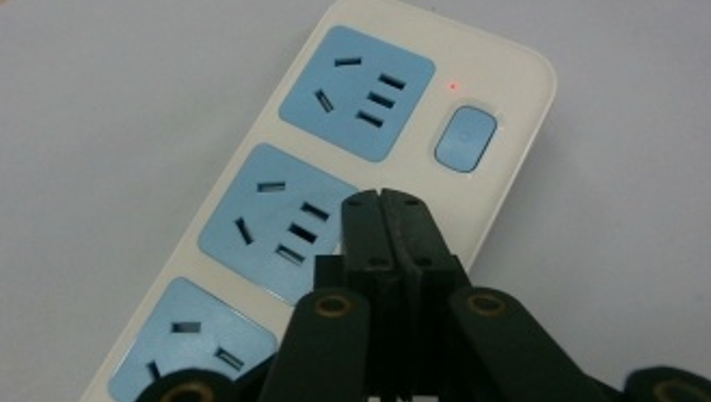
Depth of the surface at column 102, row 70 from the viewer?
about 183 millimetres
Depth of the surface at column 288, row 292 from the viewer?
about 117 millimetres
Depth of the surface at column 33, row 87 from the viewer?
about 185 millimetres
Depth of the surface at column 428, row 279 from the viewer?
about 76 millimetres
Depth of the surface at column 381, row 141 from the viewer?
about 125 millimetres
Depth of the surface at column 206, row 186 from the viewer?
about 161 millimetres
